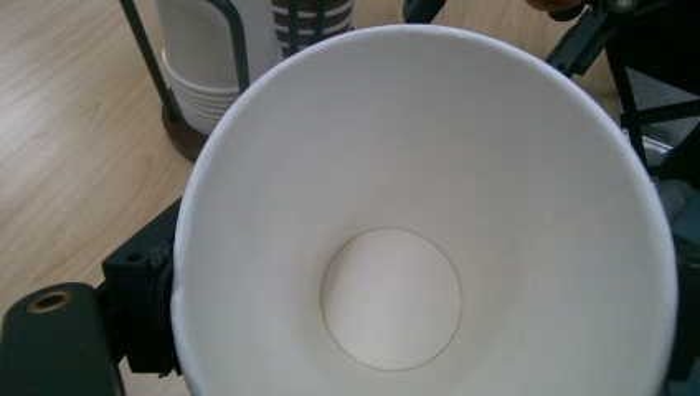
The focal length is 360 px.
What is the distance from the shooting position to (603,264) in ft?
0.232

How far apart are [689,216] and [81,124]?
453 mm

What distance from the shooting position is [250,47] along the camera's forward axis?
0.205 m

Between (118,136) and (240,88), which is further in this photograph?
(118,136)

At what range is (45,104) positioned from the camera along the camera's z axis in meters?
0.264

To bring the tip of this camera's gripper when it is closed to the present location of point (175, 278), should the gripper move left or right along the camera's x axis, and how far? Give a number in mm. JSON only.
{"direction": "left", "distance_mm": 43}

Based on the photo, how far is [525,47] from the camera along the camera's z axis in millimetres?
382

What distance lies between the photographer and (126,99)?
0.276 meters

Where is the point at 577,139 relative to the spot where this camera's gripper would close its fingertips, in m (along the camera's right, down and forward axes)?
(0.036, -0.019, -0.040)

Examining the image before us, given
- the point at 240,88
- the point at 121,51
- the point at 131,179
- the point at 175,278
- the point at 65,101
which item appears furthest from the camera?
the point at 121,51

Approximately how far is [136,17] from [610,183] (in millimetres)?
223

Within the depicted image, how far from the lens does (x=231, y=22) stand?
162 millimetres

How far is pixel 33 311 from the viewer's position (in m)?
0.057

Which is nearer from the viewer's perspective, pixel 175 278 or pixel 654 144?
pixel 175 278

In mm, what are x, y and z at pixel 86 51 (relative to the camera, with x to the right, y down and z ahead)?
(-220, -122, 297)

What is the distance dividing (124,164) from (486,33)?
1.213 ft

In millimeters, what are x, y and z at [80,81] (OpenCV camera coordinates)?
(-212, -91, 280)

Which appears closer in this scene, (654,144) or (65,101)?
(65,101)

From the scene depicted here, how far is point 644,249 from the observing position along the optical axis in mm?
64

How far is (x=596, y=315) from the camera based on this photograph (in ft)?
0.229

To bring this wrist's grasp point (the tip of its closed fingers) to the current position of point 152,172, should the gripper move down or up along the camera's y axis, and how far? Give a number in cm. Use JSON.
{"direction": "up", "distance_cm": 2.4}

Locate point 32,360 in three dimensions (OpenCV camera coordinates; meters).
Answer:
(-0.044, 0.023, 0.049)

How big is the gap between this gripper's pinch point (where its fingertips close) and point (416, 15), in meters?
0.148

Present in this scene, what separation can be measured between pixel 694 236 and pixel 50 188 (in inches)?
16.93

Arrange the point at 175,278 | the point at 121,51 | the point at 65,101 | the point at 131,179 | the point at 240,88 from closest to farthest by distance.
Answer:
the point at 175,278 < the point at 240,88 < the point at 131,179 < the point at 65,101 < the point at 121,51

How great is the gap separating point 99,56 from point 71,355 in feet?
1.081
